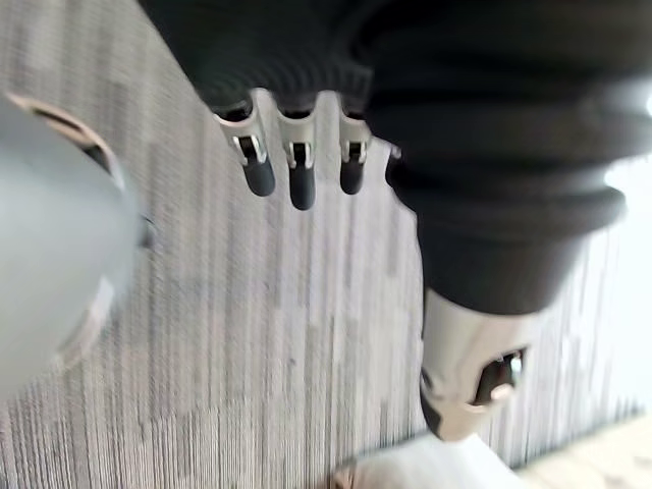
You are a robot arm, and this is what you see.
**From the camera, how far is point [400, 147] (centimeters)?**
6.6 cm

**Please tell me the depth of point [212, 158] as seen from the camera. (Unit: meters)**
0.544 m

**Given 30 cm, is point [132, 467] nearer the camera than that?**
No

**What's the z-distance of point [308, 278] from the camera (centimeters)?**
65.9 cm

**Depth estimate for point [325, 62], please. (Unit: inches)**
2.7 in

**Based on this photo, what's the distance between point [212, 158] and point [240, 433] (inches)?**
21.3 in

